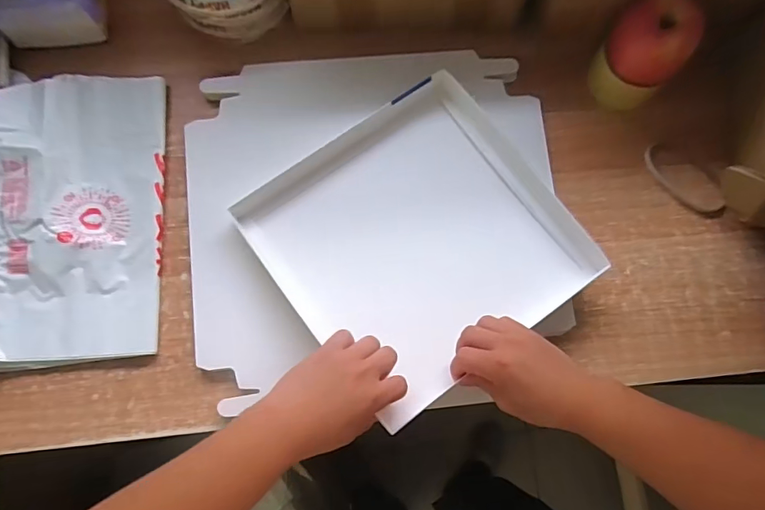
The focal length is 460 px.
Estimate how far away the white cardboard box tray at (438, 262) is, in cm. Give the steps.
Opposite edges: (307, 327), (525, 161)
Real span ≈ 29.0 cm
Span in pixels = sqrt((525 - 307)^2 + (327 - 161)^2) = 274 px
Distance from the camera = focal length * real span / span in pixels = 460 * 29.0 / 274 = 48.7 cm
